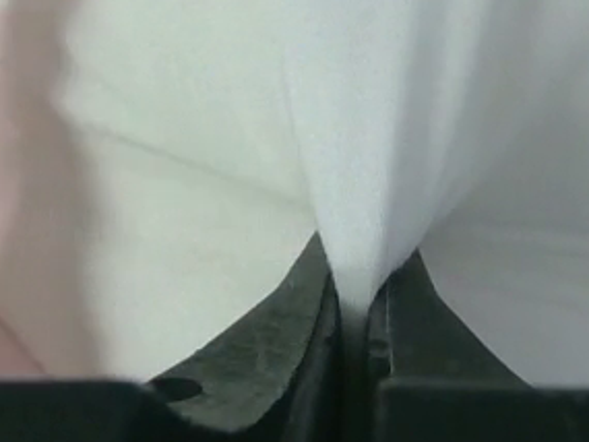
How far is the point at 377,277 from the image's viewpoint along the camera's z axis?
11.2cm

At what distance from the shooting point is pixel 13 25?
0.212m

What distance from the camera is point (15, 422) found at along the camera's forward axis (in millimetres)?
35

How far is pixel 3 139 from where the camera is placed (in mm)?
216

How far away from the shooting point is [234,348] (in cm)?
9.0

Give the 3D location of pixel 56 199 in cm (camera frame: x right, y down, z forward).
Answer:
(-5.9, -0.6, 21.4)

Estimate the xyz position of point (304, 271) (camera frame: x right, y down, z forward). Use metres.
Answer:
(0.002, 0.007, 0.115)

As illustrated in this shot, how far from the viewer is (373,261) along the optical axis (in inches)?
4.61

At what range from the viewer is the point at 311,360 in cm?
8.6

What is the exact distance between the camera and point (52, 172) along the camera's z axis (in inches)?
8.41

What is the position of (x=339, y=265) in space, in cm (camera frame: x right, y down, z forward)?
(0.7, 0.6, 11.7)

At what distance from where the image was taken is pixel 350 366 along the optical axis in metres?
0.084
